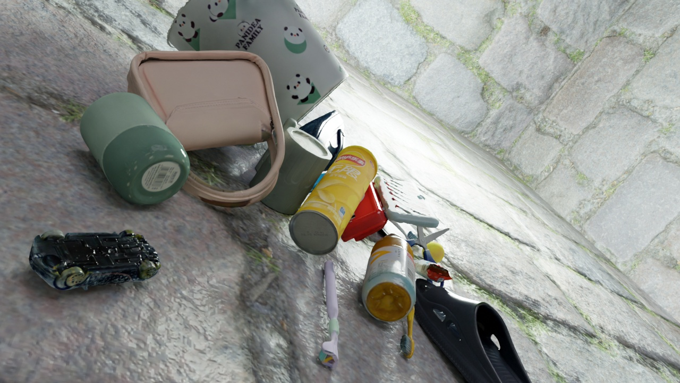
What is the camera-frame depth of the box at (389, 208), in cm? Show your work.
Edge pixels: (341, 237), (438, 219)
Actual span across the view ~ 16.1 cm
Span in pixels = sqrt((438 - 341)**2 + (237 - 219)**2) = 99 px
Focal length ~ 490 px
Depth = focal length * actual span / span in pixels = 490 * 16.1 / 99 = 79.7 cm
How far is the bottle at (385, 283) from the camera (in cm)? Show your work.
Edge pixels: (388, 235), (388, 322)
Actual span across the view ~ 12.2 cm
Span in pixels = 322 - 235 = 87 px
Depth = focal length * actual span / span in pixels = 490 * 12.2 / 87 = 68.7 cm
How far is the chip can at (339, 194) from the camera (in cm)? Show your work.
Edge pixels: (362, 146), (303, 251)
Actual span across the view ~ 17.7 cm
Span in pixels = sqrt((362 - 303)**2 + (251 - 146)**2) = 120 px
Depth = focal length * actual span / span in pixels = 490 * 17.7 / 120 = 72.3 cm
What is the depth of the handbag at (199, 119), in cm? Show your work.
Edge pixels: (127, 90), (274, 90)
Actual span across the view ~ 19.8 cm
Span in pixels = 274 - 127 = 147 px
Depth = focal length * actual span / span in pixels = 490 * 19.8 / 147 = 66.0 cm
